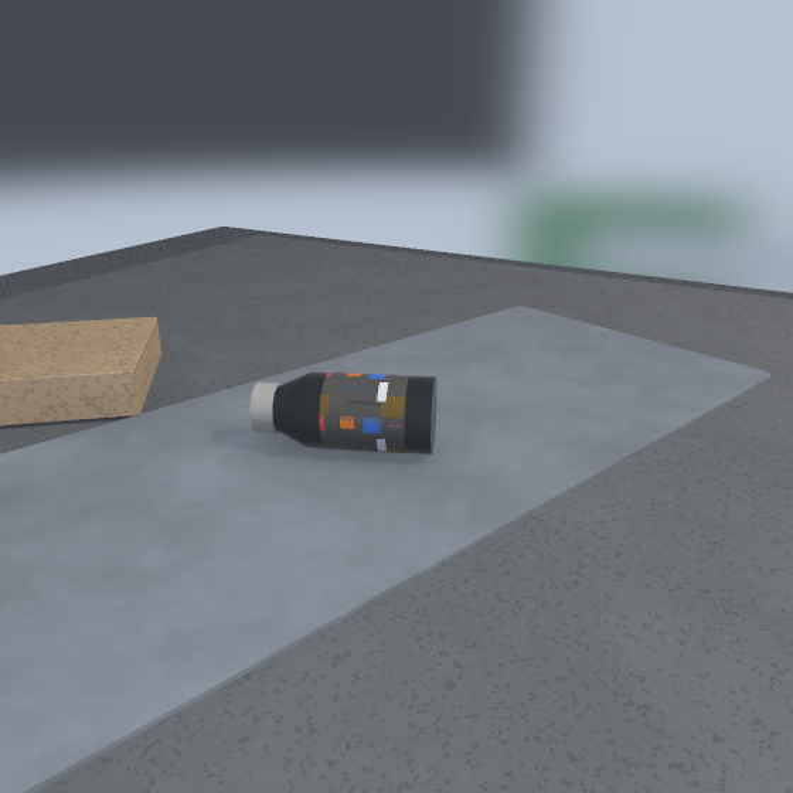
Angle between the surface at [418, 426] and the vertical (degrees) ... 7 degrees
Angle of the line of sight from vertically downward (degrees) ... 67 degrees
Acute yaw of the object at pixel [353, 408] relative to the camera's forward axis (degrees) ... 83 degrees
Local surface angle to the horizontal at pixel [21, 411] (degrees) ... 90 degrees
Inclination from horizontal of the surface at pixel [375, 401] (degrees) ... 49 degrees
